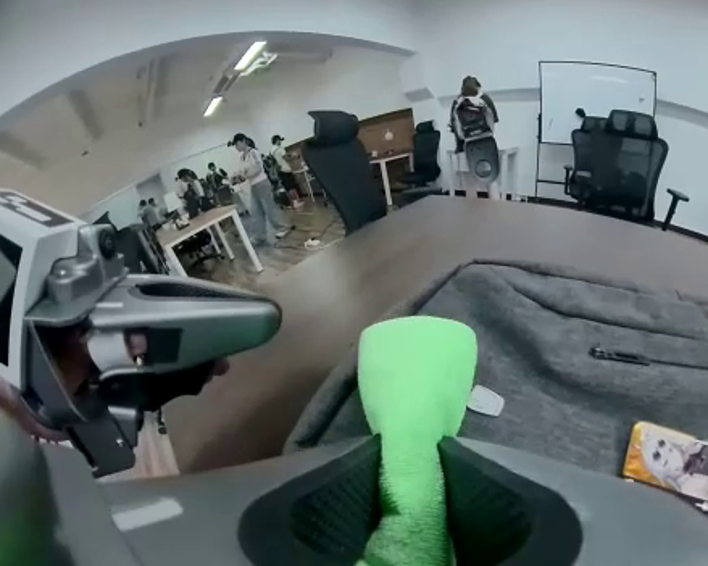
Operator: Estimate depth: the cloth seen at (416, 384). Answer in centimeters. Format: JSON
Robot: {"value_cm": 9.8}
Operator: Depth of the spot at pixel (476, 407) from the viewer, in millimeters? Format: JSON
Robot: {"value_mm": 125}
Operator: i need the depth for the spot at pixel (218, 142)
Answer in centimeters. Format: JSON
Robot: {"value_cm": 520.9}
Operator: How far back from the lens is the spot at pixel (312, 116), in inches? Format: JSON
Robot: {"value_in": 40.8}
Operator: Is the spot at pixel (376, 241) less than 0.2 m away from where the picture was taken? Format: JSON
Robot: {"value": false}
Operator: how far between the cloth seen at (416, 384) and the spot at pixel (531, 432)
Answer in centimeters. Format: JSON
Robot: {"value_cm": 8.4}
